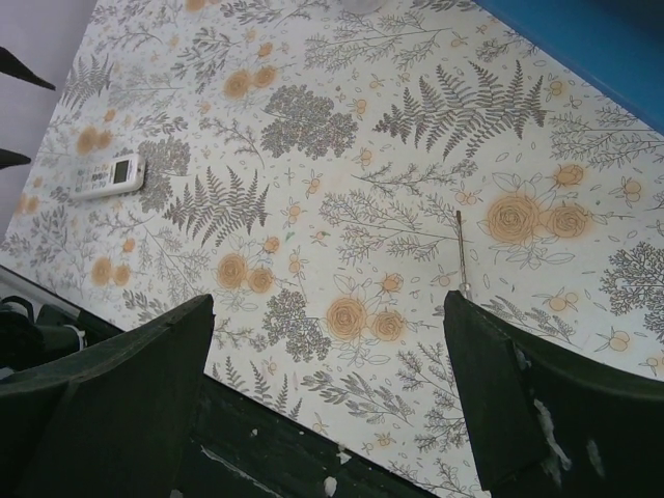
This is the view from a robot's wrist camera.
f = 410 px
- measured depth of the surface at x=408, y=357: 35.4 cm.
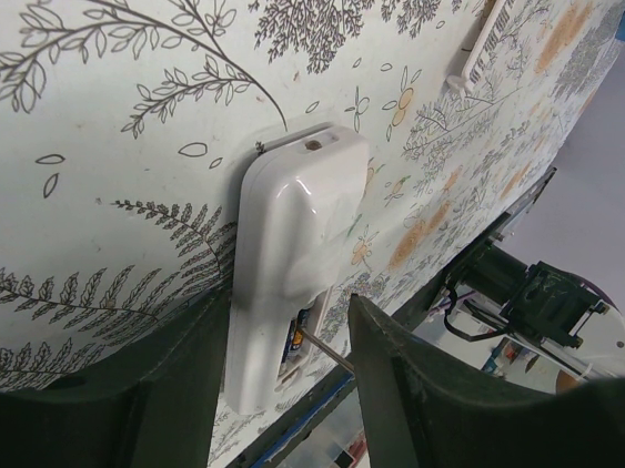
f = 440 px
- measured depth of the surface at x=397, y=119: 18.3 cm.
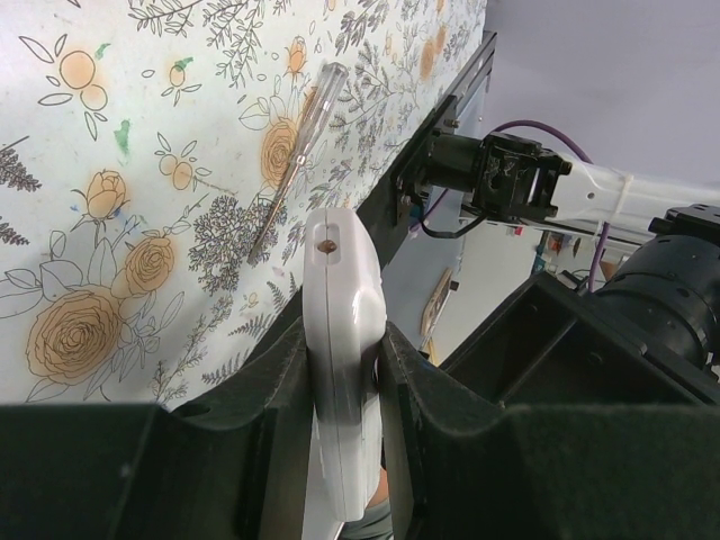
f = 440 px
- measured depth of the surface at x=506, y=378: 16.9 cm.
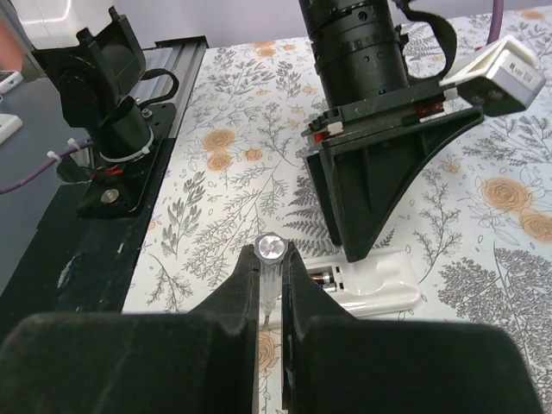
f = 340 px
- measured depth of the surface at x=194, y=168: 37.9 cm.
